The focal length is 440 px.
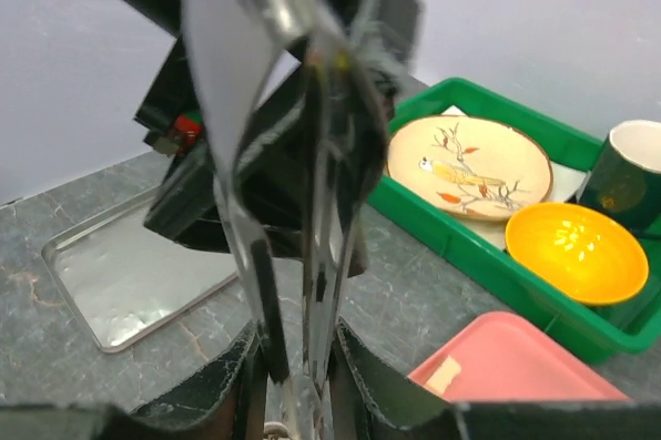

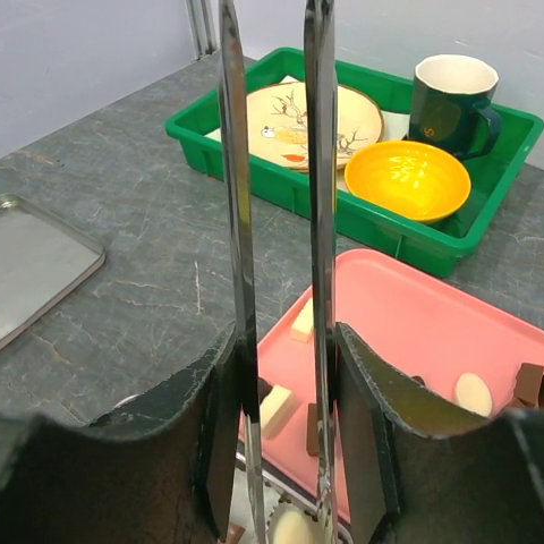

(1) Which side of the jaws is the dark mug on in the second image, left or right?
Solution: right
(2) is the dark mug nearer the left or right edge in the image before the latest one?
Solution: right
